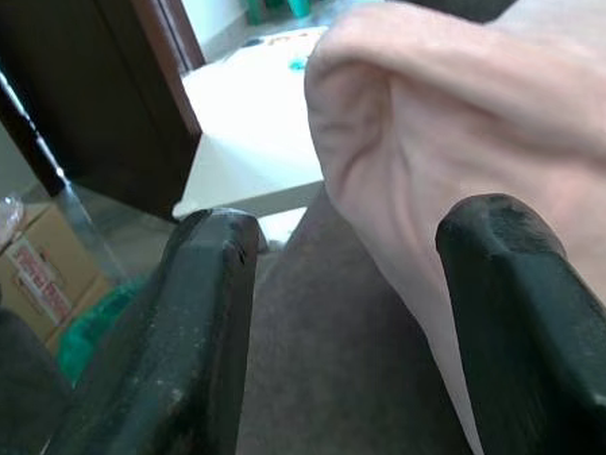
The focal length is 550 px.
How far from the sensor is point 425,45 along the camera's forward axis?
0.621 feet

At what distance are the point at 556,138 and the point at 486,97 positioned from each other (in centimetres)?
2.9

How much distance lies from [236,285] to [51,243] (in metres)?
1.015

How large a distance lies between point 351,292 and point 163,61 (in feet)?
2.884

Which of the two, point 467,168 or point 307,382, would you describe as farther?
point 307,382

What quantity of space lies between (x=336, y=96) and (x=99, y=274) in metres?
0.963

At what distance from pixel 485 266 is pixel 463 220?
17mm

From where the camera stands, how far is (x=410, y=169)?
0.211 meters

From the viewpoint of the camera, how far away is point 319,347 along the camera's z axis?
35.1 cm

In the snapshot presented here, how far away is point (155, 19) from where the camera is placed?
1.070m

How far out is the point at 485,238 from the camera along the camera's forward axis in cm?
8.2

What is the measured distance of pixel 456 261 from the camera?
9.5 centimetres

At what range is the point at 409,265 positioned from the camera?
0.225 m

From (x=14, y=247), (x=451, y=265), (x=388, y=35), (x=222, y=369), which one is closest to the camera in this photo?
(x=222, y=369)

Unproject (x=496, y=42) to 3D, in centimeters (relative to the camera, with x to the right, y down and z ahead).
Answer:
(6.9, -6.6, 19.0)

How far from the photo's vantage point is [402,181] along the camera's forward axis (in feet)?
0.709

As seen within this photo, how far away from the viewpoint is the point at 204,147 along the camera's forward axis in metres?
1.136

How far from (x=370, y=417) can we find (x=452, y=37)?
21.1 cm

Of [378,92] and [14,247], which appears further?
[14,247]

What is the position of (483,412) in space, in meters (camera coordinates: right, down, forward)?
(0.027, 0.028, 0.084)

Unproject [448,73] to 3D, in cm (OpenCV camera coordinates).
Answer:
(5.1, -5.4, 18.7)

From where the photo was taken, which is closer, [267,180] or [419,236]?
[419,236]

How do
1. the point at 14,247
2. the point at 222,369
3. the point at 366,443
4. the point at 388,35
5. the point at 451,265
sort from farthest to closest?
the point at 14,247 > the point at 366,443 > the point at 388,35 > the point at 451,265 > the point at 222,369
